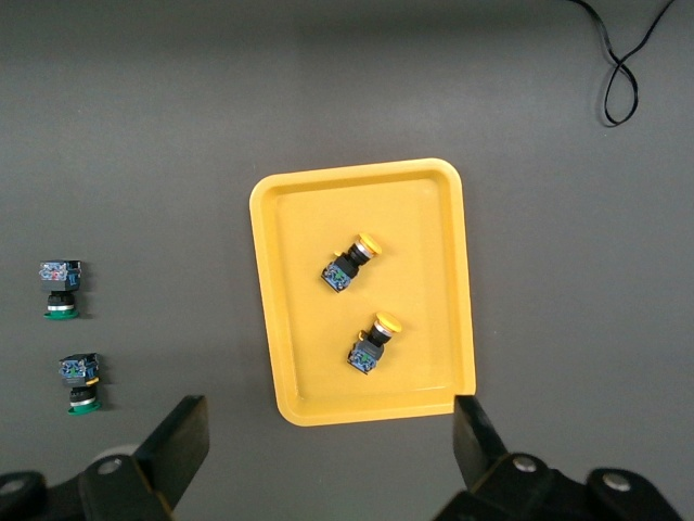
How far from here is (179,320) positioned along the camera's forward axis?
58.2 cm

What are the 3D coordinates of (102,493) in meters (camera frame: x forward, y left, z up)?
(0.096, 0.057, -0.054)

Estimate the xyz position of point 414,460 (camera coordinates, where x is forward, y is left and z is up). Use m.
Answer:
(0.599, -0.093, -0.285)

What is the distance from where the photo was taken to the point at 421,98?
0.533m

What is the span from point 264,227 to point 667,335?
56.0cm

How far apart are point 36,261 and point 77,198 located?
0.109 m

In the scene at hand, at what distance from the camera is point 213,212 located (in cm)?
56.0

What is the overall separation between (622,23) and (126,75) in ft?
2.069

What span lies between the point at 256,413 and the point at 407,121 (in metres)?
0.451

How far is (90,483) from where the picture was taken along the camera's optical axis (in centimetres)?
10.1

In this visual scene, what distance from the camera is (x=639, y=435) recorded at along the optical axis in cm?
58.5

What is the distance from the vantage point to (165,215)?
56.2 cm

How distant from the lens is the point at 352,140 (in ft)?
1.779

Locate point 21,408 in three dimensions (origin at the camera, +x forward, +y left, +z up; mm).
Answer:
(605, 479, -213)

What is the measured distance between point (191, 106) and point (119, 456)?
1.709 feet

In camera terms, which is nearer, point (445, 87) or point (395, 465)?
point (445, 87)

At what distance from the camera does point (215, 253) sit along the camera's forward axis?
1.862 feet

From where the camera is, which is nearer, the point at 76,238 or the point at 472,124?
the point at 472,124

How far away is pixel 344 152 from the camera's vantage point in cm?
54.5

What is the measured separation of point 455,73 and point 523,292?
0.979ft

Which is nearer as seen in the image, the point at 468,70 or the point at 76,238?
the point at 468,70
